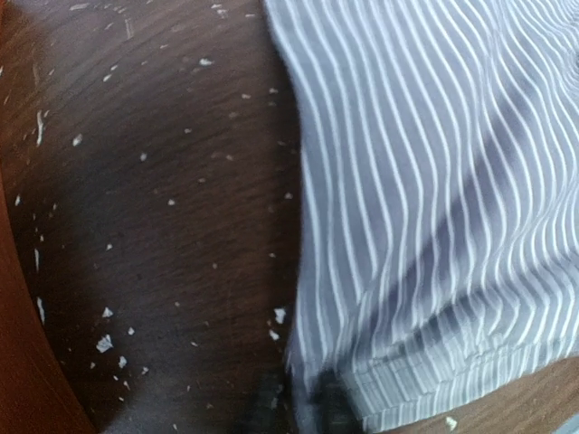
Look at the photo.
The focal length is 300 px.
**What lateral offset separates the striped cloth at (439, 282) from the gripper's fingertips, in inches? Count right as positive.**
+1.8

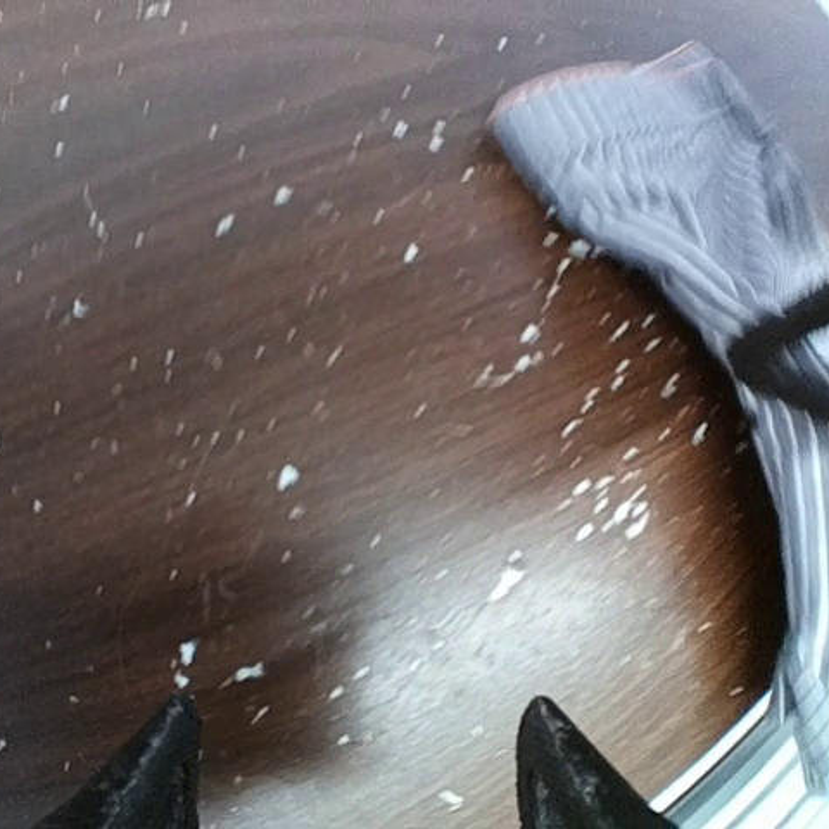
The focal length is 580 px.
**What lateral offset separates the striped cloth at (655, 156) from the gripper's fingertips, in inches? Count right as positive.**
+4.5

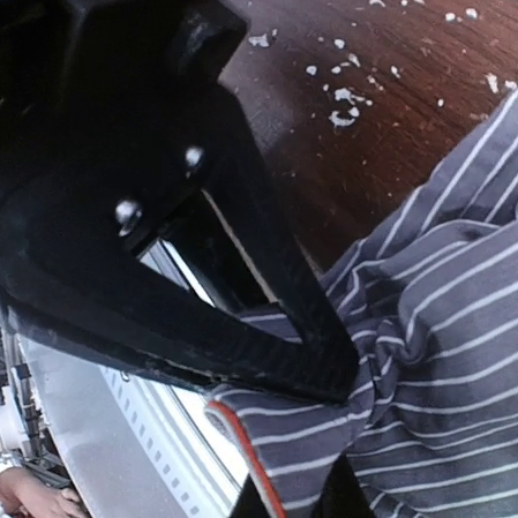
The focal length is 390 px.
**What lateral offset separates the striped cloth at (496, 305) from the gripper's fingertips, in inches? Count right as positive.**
+1.7

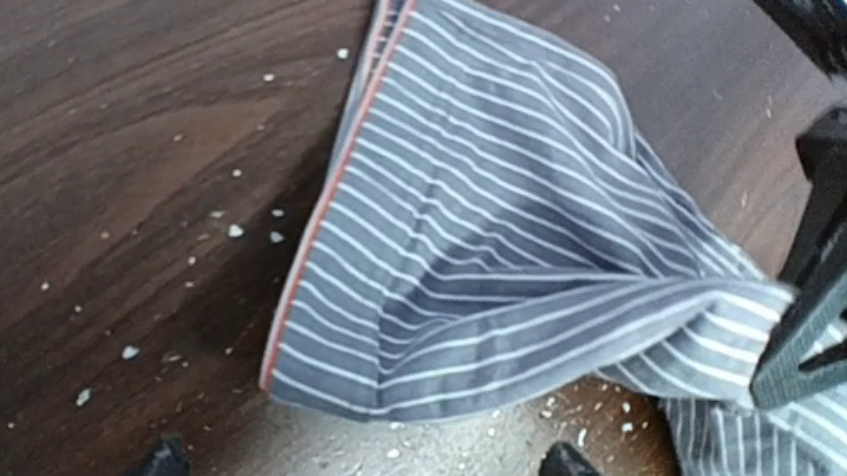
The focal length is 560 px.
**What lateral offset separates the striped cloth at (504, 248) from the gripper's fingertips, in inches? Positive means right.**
+1.8

